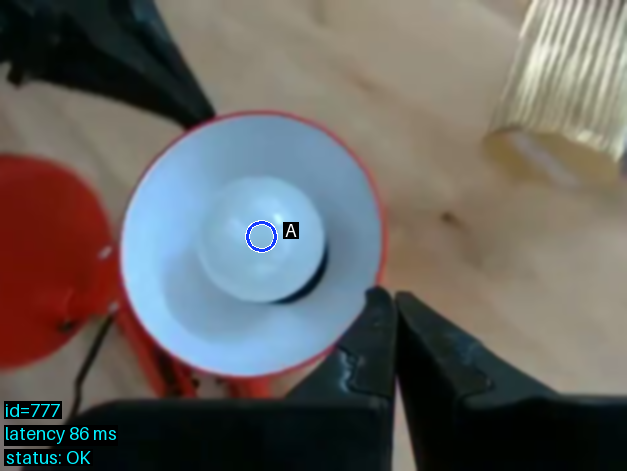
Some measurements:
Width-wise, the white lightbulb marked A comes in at 0.06 m.
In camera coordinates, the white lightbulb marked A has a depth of 0.18 m.
